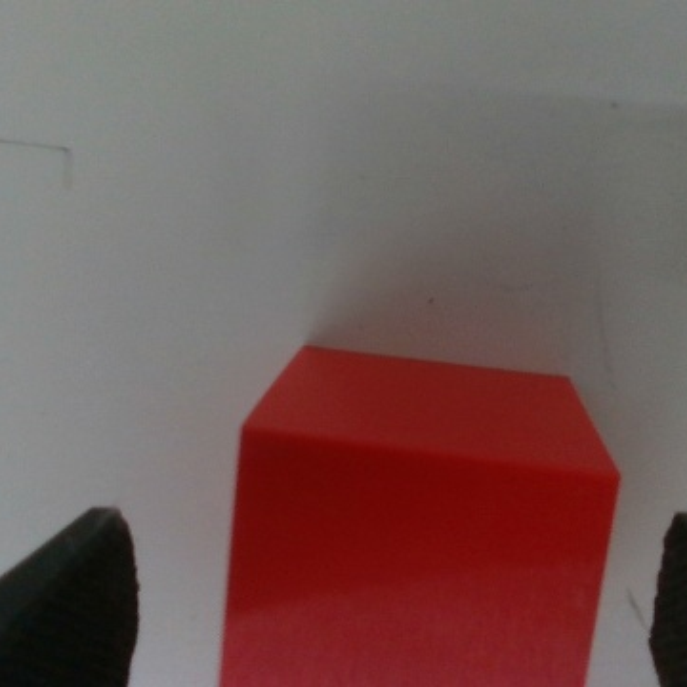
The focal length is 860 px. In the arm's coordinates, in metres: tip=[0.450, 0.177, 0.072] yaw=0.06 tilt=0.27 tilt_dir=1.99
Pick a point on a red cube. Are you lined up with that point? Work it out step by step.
Red cube: pixel (418, 525)
Where the gripper would land: (389, 580)
Offset right in the image: about 0.004 m
Offset up in the image: about 0.010 m
Image right, in the arm's axes = (cos(yaw), sin(yaw)) = (cos(0.06), sin(0.06)) = (0.998, 0.060)
Image up, in the arm's axes = (-sin(yaw), cos(yaw)) = (-0.060, 0.998)
Move = offset right * image right + offset up * image up = 0.004 * (0.998, 0.060) + 0.010 * (-0.060, 0.998) = (0.003, 0.010) m
New position = tip + move = (0.450, 0.177) + (0.003, 0.010) = (0.453, 0.187) m
Length of the move = sqrt(0.003^2 + 0.010^2) = 0.010 m
Lined up (within 0.02 m)? 0.010 < 0.02, so yes
